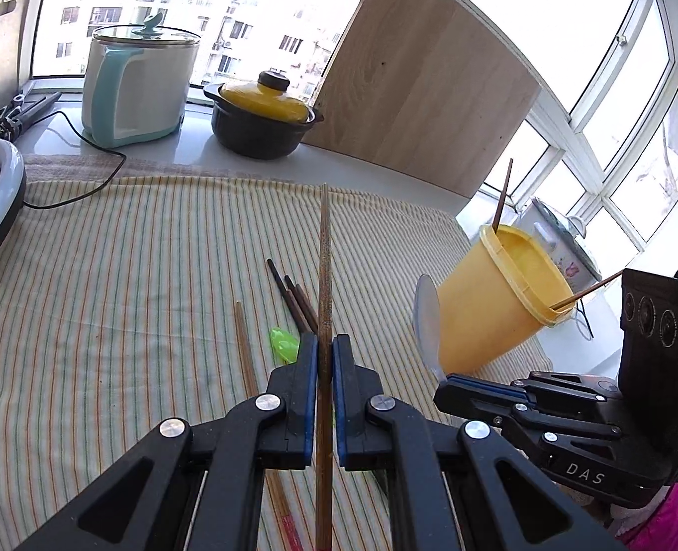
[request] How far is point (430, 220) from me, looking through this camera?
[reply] Maybe 54.0 centimeters.
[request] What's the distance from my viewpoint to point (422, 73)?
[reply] That's 49.7 centimeters.
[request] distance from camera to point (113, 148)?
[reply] Point (113, 148) sits about 30.0 centimeters away.
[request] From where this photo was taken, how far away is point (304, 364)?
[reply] The camera is 9.8 centimeters from point (304, 364).
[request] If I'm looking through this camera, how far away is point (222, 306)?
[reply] 24.5 centimeters.
